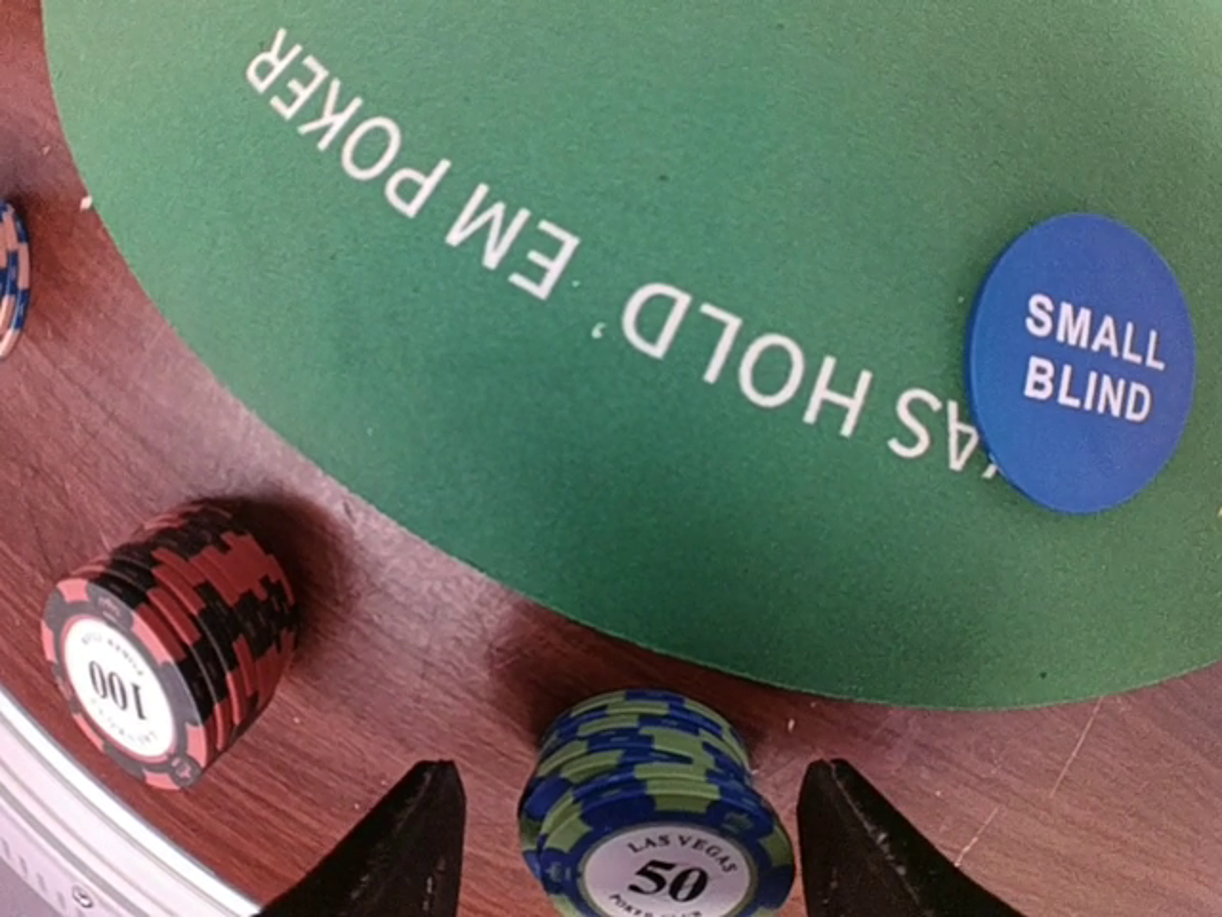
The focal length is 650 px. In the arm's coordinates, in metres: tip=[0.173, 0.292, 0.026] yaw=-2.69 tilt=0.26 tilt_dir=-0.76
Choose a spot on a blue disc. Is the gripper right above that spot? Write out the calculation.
Blue disc: at (1079, 335)
Going straight down, the gripper lands at: (631, 801)
Offset right in the image ≈ 0.072 m
Offset up in the image ≈ 0.072 m
Image right, in the arm's axes = (cos(yaw), sin(yaw)) = (cos(-2.69), sin(-2.69)) = (-0.900, -0.436)
Image up, in the arm's axes = (-sin(yaw), cos(yaw)) = (0.436, -0.900)
Move = offset right × image right + offset up × image up = 0.072 × (-0.900, -0.436) + 0.072 × (0.436, -0.900) = (-0.033, -0.096) m
Goal = tip + move = (0.173, 0.292) + (-0.033, -0.096) = (0.140, 0.196) m
Length of the move = √((-0.033)² + (-0.096)²) = 0.102 m
Lined up (within 0.02 m)? 0.102 ≥ 0.02, so no
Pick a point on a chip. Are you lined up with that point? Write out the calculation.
Chip: at (172, 631)
Going straight down, the gripper lands at: (631, 801)
Offset right in the image ≈ -0.066 m
Offset up in the image ≈ 0.032 m
Image right, in the arm's axes = (cos(yaw), sin(yaw)) = (cos(-2.69), sin(-2.69)) = (-0.900, -0.436)
Image up, in the arm's axes = (-sin(yaw), cos(yaw)) = (0.436, -0.900)
Move = offset right × image right + offset up × image up = -0.066 × (-0.900, -0.436) + 0.032 × (0.436, -0.900) = (0.073, 0.000) m
Goal = tip + move = (0.173, 0.292) + (0.073, 0.000) = (0.246, 0.292) m
Length of the move = √(0.073² + 0.000²) = 0.073 m
Lined up (within 0.02 m)? 0.073 ≥ 0.02, so no
